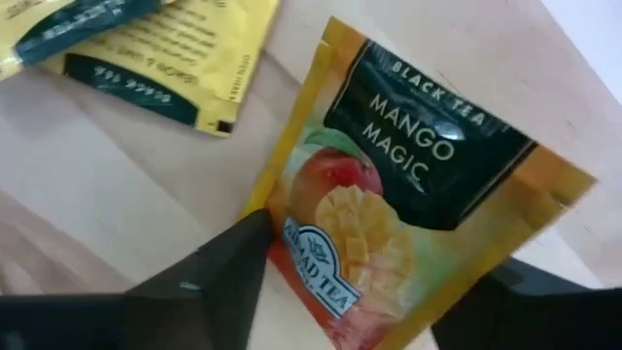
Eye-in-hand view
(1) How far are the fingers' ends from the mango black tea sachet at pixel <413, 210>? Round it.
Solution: 5 cm.
